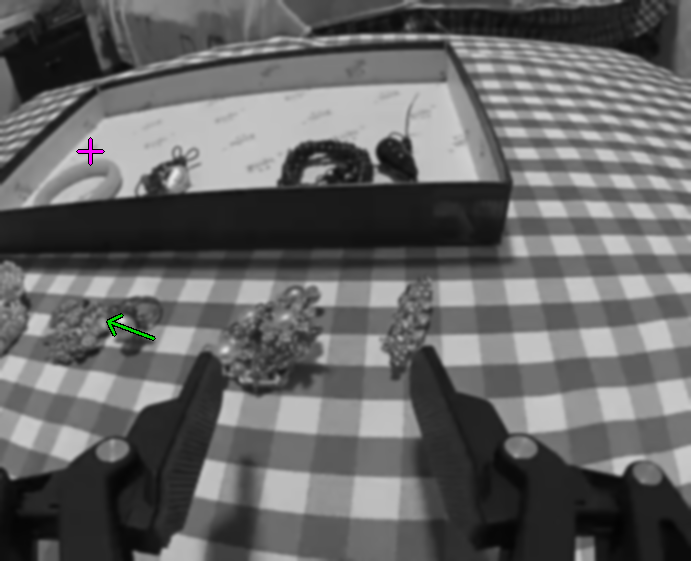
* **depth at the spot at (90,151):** 0.319 metres
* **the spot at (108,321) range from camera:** 0.183 metres
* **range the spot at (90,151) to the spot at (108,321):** 0.213 metres
